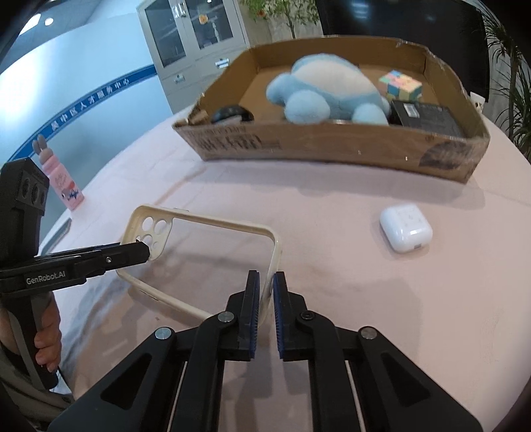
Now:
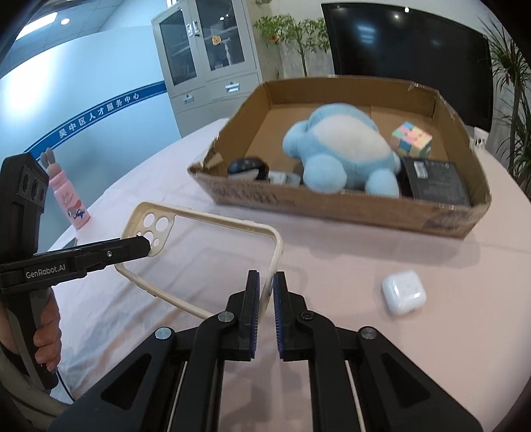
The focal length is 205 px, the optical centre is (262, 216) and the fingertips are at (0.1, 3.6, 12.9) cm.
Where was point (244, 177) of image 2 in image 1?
[226, 122]
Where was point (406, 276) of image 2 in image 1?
[407, 208]
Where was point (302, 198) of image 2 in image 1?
[286, 136]
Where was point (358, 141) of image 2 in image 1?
[340, 76]
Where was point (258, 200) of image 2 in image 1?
[242, 146]
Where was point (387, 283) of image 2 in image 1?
[386, 215]
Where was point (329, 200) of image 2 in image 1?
[314, 134]
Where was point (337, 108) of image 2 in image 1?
[319, 55]
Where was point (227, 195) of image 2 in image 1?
[213, 147]
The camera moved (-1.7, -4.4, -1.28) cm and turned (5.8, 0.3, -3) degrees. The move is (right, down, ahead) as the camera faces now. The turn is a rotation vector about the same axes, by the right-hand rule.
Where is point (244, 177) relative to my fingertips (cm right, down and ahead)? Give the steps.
Same point in image 1: (226, 122)
Lens distortion: too large to triangulate
Estimated depth ≈ 26.6 cm
Right of the camera ≈ -2.5 cm
Down from the camera ≈ -5.2 cm
Offset = (right, down, depth) - fingertips = (-2.5, -5.2, 26.6) - (0.1, 3.6, 12.9) = (-2.6, -8.8, 13.7) cm
Between the fingers? no
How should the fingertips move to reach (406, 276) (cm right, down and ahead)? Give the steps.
Same point in image 1: (407, 208)
Lens distortion: too large to triangulate
Estimated depth ≈ 15.5 cm
Right of the camera ≈ 13.8 cm
Down from the camera ≈ 5.8 cm
Offset = (right, down, depth) - fingertips = (13.8, 5.8, 15.5) - (0.1, 3.6, 12.9) = (13.7, 2.2, 2.6) cm
Between the fingers? no
